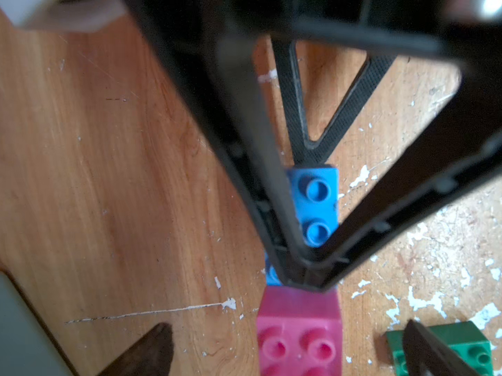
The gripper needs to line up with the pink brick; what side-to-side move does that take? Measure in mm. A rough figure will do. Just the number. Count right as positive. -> +6
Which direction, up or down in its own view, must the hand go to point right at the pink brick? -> up
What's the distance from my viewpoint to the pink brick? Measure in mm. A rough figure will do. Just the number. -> 86
